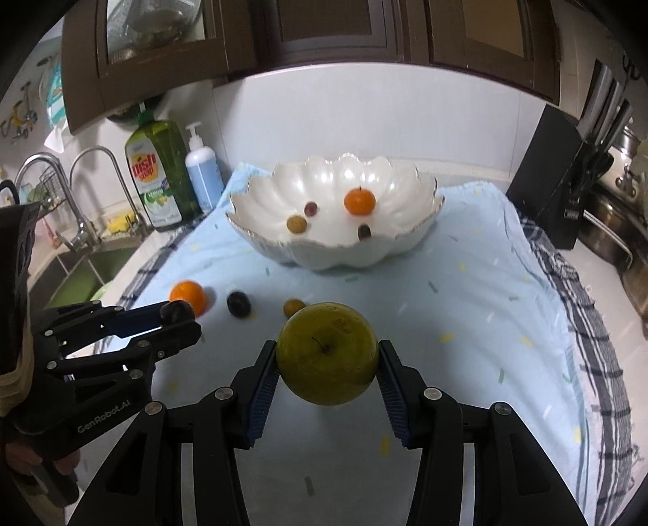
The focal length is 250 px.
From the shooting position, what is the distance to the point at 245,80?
0.324m

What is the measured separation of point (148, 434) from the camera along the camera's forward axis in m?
0.048

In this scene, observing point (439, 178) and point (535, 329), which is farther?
point (439, 178)

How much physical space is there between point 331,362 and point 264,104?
45.2 cm

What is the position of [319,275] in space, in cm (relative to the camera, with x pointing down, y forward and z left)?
(-0.3, 28.4, 0.9)

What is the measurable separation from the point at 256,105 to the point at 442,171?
1.210 feet

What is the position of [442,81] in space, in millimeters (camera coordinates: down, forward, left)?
(-344, 298, -200)

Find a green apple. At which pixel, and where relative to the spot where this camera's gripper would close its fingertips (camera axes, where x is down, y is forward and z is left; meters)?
(327, 358), offset (-0.005, -0.035, 0.001)

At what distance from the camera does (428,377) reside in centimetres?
18.2

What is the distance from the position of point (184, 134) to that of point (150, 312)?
428mm

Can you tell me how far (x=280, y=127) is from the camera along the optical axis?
393mm

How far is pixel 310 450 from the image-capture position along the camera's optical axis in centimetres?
15.0

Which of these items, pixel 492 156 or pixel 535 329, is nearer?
pixel 535 329

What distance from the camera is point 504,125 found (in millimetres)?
326

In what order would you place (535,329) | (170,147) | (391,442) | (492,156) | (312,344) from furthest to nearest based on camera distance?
(492,156), (170,147), (535,329), (391,442), (312,344)

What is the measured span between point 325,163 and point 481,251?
30.1 centimetres

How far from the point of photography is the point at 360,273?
0.280 metres

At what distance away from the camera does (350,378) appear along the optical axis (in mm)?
92
